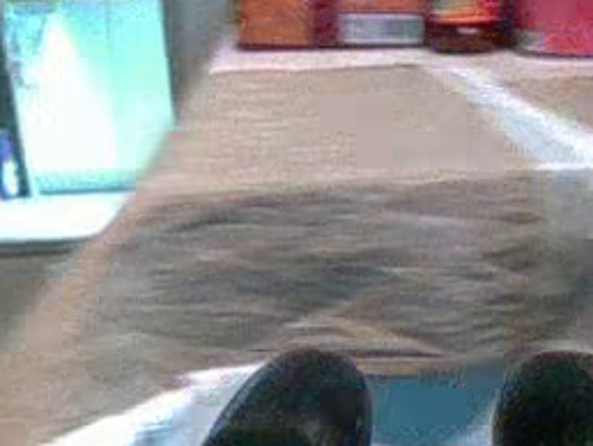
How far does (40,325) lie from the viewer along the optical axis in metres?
0.41

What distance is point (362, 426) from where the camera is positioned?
99 millimetres

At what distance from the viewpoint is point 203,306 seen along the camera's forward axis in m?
0.39

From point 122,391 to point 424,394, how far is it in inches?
5.42

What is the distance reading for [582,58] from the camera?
2.265 ft

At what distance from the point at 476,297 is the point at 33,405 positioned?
19.1cm

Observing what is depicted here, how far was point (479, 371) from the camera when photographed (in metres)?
0.41

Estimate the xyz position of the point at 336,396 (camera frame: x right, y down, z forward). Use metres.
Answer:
(0.004, 0.017, 0.091)

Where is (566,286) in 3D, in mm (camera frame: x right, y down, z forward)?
(116, 28, 396)

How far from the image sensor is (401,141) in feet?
1.47

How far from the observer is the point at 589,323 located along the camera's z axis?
404 mm

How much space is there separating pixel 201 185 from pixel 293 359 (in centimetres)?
29.9

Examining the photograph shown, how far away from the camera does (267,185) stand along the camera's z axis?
15.31 inches

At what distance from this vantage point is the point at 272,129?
0.48 metres

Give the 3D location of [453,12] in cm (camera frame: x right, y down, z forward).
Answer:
(12.3, -16.1, 74.0)

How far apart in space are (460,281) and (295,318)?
0.235 ft

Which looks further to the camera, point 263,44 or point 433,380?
point 263,44

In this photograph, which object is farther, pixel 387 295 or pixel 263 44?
pixel 263 44

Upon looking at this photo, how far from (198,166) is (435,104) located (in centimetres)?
17.5

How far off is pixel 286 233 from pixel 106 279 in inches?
2.97
